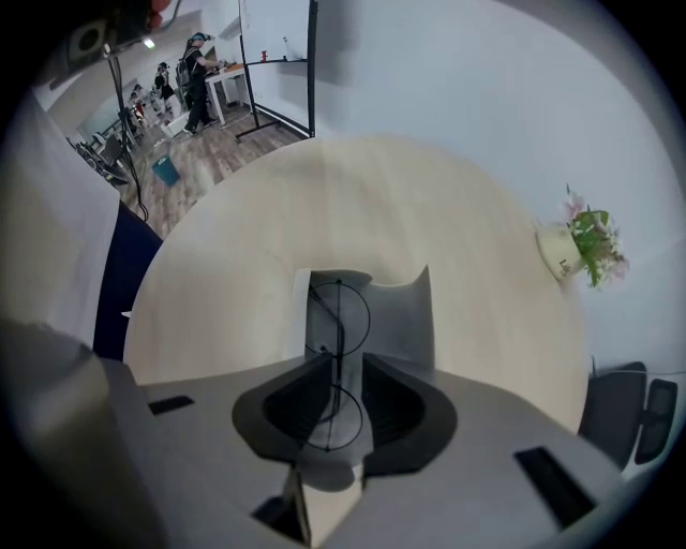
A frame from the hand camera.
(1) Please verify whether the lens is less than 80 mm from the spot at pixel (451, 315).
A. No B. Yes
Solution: A
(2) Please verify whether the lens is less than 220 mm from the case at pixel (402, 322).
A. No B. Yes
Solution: B
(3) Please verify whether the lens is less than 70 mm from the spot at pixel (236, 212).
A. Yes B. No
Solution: B
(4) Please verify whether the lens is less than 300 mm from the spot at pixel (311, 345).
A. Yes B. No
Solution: A
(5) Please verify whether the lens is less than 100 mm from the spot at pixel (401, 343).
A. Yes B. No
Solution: B
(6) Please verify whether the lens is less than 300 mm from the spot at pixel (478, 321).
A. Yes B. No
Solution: A
